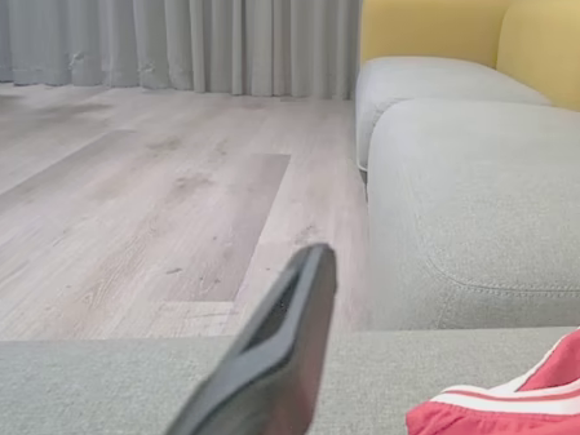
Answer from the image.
**Where along the depth axis is point [355, 315], counting from the camera?
a. 0.6 metres
b. 1.2 metres**
b. 1.2 metres

**Which is the closer of the two, point [308, 306] or point [132, 315]?
a. point [132, 315]
b. point [308, 306]**
b. point [308, 306]

**What's nearer the camera in this picture, point [344, 75] or point [106, 314]?
a. point [344, 75]
b. point [106, 314]**
b. point [106, 314]

**Based on this photo, what's the distance between point [355, 315] and point [308, 306]?
a. 2.4 metres
b. 1.1 metres**
b. 1.1 metres

**What distance separates point [354, 8] from point [106, 314]?
a. 1.9 metres
b. 3.8 metres
c. 2.7 metres
d. 1.4 metres**
c. 2.7 metres

**Could you estimate how far point [354, 8] is from the camera?
a. 3.5 metres
b. 6.3 metres**
a. 3.5 metres

**How far is point [523, 417] from me, looking through this camera?
a. 0.3 metres
b. 0.5 metres**
a. 0.3 metres

